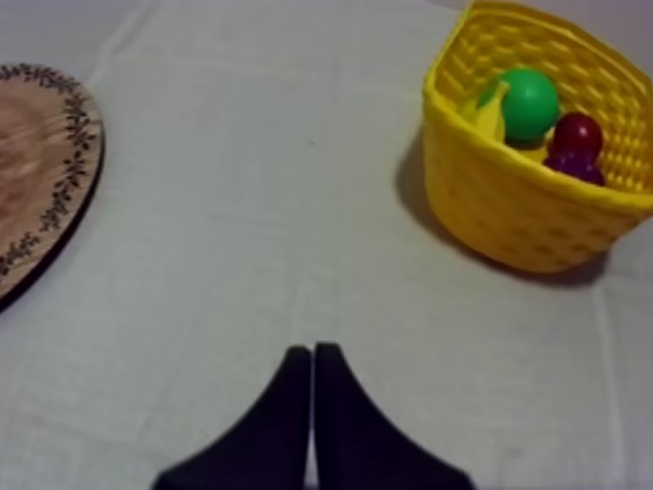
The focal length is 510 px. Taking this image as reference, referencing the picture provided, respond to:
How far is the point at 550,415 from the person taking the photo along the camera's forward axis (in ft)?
0.91

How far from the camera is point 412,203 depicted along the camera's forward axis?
1.192 ft

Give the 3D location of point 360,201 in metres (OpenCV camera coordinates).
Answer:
(0.024, -0.031, 0.358)

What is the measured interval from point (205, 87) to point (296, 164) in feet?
0.39

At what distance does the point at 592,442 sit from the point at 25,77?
54.5cm

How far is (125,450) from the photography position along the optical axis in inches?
9.39

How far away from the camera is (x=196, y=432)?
251mm

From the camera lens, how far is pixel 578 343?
31.0 cm

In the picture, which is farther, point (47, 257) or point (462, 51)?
point (462, 51)

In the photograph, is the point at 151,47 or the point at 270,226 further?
the point at 151,47

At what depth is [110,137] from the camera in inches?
14.60

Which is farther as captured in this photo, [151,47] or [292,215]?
[151,47]

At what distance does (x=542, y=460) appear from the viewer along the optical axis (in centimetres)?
26.0

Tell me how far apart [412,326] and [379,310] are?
0.073ft

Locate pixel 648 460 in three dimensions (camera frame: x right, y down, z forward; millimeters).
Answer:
(211, 142, 262)

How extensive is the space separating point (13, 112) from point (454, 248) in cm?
38.4

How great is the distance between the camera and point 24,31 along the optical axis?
17.92 inches

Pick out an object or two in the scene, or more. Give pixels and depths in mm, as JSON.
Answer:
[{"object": "small red fruit", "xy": [578, 132], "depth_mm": 385}, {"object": "yellow basket", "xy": [519, 207], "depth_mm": 284}, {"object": "banana", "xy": [485, 112], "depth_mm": 380}, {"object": "green fruit", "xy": [528, 102], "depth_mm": 378}]
